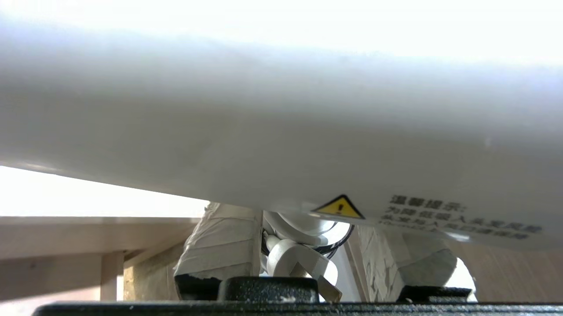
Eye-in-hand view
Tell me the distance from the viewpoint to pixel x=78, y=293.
67.0 cm
